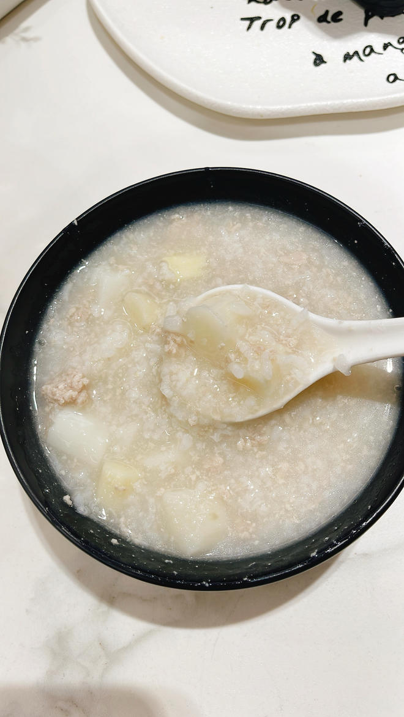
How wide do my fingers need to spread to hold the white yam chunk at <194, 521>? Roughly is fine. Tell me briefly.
Close to 2 centimeters.
